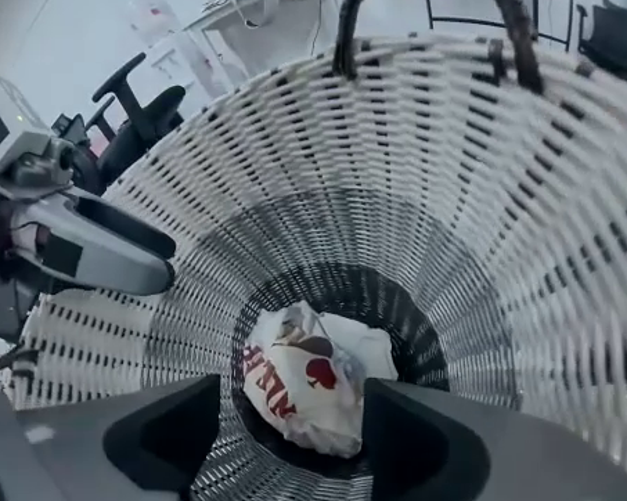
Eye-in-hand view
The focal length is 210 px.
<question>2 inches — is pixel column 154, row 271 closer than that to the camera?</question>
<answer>no</answer>
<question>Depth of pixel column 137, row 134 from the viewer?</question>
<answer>approx. 22.6 inches</answer>
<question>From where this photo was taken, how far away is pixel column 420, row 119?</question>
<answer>approx. 5.9 inches</answer>
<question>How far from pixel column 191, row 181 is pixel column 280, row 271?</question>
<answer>approx. 8.2 inches</answer>
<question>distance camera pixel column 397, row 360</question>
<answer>approx. 12.6 inches</answer>
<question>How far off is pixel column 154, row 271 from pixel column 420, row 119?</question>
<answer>approx. 8.7 inches</answer>
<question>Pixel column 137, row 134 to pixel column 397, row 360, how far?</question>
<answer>approx. 40.5 inches</answer>
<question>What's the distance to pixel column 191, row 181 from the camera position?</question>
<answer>approx. 9.0 inches</answer>
